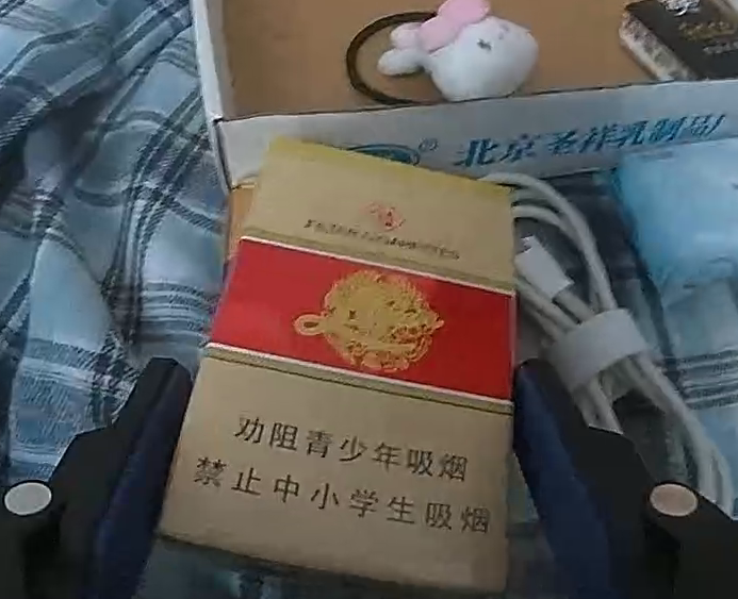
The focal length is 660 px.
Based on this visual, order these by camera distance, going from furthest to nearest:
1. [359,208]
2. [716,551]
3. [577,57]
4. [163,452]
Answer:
[577,57]
[359,208]
[163,452]
[716,551]

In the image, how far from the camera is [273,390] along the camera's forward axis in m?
0.11

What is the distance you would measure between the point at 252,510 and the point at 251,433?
1.3cm

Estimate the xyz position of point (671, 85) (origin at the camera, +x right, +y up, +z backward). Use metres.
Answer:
(0.089, 0.059, -0.168)

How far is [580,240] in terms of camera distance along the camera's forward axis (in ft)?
0.57

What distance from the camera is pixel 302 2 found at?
236 millimetres

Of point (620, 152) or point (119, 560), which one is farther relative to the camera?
point (620, 152)

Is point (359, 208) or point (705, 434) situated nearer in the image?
point (359, 208)

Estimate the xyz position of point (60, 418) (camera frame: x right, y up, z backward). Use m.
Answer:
(-0.073, -0.030, -0.142)

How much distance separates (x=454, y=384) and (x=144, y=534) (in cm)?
5.7

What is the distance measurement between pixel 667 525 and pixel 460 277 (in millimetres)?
65

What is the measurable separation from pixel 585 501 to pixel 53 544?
6.9 cm

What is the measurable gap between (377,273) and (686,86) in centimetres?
11.7

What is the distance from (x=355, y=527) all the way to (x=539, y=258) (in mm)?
96

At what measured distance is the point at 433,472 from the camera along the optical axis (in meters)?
0.10

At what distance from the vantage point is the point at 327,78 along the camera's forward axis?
215 millimetres

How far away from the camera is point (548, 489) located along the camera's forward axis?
0.310ft

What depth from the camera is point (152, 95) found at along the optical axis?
209 millimetres

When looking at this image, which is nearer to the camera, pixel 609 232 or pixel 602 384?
pixel 602 384

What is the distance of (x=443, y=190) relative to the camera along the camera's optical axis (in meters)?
0.14

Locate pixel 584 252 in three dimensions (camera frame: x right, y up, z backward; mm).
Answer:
(58, 12, -171)

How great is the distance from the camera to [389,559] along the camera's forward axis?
0.10 m

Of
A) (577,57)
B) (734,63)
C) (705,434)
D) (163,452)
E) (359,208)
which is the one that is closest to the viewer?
(163,452)
